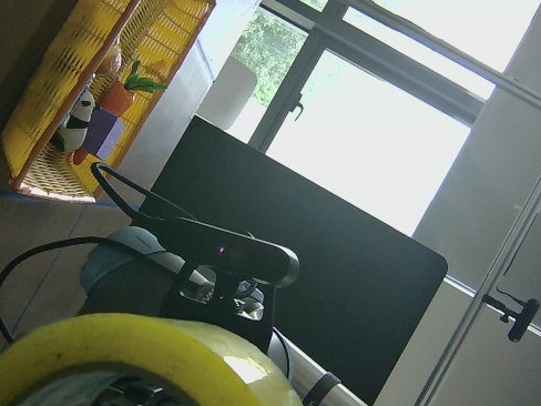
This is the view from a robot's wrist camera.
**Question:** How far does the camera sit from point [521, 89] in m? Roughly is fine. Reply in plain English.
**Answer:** In this image, the depth of point [521, 89] is roughly 1.42 m.

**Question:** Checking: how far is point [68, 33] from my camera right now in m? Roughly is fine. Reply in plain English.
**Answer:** The depth of point [68, 33] is 0.59 m.

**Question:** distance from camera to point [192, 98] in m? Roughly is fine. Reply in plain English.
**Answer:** Seen from the camera, point [192, 98] lies at a depth of 1.30 m.

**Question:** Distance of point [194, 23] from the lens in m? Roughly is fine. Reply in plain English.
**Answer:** The scene depth at point [194, 23] is 0.85 m.

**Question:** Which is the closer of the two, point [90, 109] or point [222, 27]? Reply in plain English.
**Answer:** Of point [90, 109] and point [222, 27], the shallower in depth is point [90, 109].

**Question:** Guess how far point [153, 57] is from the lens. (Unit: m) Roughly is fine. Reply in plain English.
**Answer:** Point [153, 57] lies at roughly 0.83 m from the camera.

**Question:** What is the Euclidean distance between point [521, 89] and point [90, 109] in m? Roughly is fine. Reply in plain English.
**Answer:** The distance from point [521, 89] to point [90, 109] is 1.21 m.

